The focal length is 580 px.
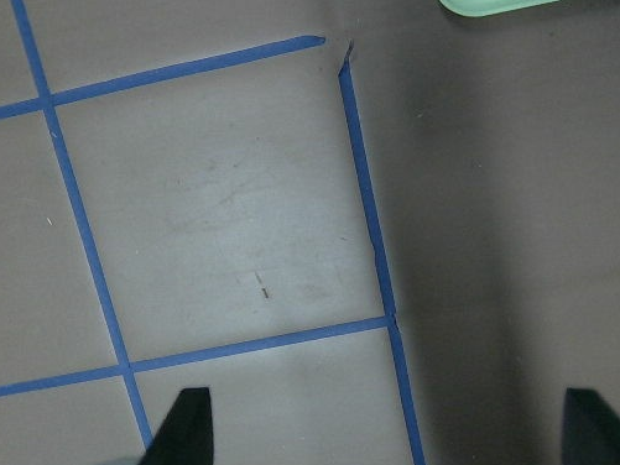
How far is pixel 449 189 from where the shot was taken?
46.3 cm

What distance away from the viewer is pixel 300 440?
0.527m

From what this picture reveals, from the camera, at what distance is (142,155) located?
18.65 inches

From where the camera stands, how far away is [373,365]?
504mm

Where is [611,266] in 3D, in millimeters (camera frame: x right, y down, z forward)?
(250, 28, 469)

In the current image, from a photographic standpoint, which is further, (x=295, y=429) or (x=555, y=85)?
(x=295, y=429)

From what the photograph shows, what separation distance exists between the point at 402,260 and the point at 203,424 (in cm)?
36.5

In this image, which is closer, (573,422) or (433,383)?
(573,422)

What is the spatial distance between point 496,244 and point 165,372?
1.010 ft

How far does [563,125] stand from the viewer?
0.445 metres

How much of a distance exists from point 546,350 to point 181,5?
411mm

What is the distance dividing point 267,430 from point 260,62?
0.321 m

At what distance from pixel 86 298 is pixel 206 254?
0.374 feet

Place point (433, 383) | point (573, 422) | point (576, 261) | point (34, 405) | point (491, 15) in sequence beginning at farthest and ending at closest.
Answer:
point (34, 405) > point (433, 383) > point (576, 261) > point (491, 15) > point (573, 422)

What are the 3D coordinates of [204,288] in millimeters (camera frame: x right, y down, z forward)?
(-89, 48, 499)

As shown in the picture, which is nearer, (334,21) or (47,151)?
(334,21)

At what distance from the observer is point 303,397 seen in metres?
0.516

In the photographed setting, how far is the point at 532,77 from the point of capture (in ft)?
1.436

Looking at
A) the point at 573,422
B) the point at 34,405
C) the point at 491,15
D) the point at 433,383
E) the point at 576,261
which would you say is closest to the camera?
the point at 573,422

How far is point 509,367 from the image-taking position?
1.630 feet

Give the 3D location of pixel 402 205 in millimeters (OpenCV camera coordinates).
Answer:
(76, -22, 469)

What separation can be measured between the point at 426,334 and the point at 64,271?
314 mm

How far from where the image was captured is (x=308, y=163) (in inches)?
18.35
